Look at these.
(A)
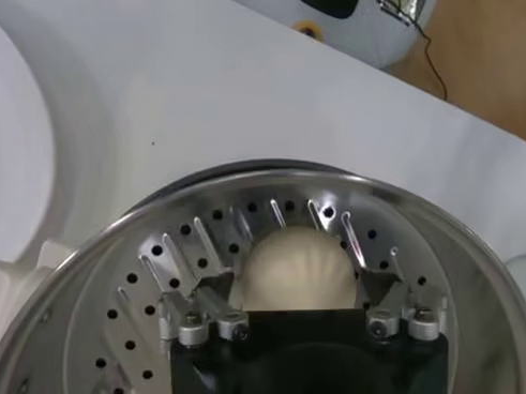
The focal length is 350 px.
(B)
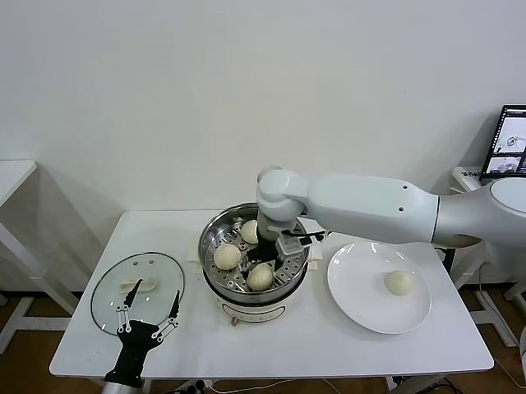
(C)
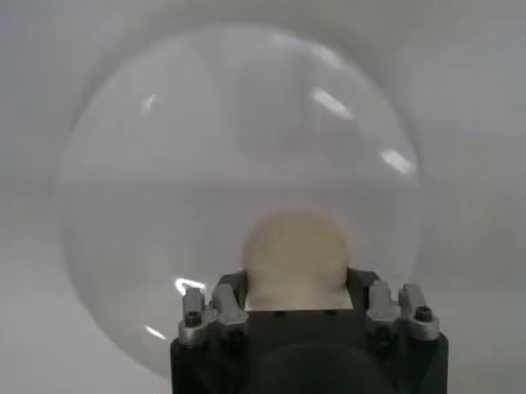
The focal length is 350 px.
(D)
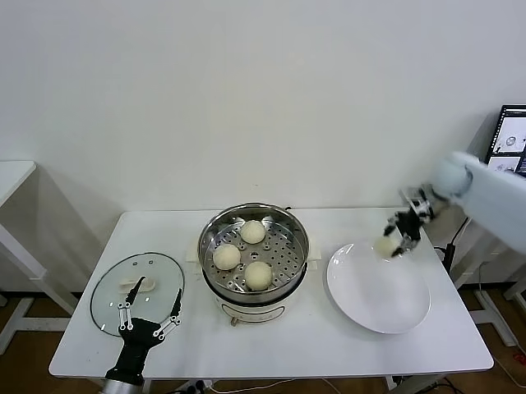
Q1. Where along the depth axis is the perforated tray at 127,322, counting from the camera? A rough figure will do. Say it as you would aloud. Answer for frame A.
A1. Two hundred forty-one millimetres.

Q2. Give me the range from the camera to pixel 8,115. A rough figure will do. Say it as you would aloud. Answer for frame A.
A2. Three hundred forty-four millimetres.

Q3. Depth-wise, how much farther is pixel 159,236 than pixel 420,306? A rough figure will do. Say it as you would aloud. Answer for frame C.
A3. One hundred seventy-one millimetres.

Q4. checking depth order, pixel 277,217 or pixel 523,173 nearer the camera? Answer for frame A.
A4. Pixel 277,217.

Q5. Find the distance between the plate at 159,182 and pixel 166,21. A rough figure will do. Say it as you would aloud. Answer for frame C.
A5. One hundred fifty-five millimetres.

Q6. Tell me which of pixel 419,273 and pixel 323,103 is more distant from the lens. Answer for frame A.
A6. Pixel 323,103.

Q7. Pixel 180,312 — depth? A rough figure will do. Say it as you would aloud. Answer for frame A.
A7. One hundred fifty-nine millimetres.

